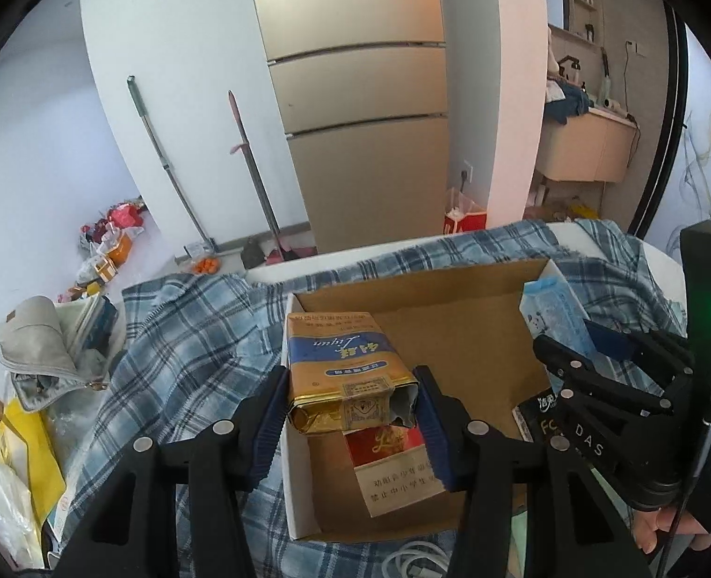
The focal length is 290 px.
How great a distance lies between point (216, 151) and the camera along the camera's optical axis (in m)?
1.181

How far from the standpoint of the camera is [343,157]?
846mm

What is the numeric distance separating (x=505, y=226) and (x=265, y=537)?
409 mm

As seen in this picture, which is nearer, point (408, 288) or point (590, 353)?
point (590, 353)

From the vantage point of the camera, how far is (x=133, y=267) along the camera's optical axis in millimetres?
1730

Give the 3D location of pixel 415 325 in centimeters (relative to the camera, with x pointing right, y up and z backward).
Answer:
(5.2, -3.2, -24.2)

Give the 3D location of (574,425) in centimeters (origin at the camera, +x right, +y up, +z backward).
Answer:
(9.9, -6.0, -9.0)

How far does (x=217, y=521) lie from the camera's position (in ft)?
0.134

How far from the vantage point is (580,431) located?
85 mm

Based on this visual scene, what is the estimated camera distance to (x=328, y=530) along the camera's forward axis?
0.453 ft

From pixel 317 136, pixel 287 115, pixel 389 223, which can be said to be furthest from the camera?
pixel 389 223

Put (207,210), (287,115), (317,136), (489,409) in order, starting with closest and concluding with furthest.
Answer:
(489,409)
(287,115)
(317,136)
(207,210)

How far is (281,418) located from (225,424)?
0.026 metres

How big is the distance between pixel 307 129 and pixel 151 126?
0.931 meters

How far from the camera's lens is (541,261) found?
0.749ft

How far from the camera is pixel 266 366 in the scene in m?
0.233

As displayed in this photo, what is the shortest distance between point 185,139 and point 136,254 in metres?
1.293

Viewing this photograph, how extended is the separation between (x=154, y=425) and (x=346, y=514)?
0.170m

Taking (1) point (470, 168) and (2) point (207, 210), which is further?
(2) point (207, 210)

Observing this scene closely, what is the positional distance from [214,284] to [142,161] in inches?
55.45

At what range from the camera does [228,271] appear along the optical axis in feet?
4.901

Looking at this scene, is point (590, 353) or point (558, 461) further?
point (590, 353)

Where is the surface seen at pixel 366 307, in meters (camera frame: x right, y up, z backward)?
(0.010, -0.016, -0.249)
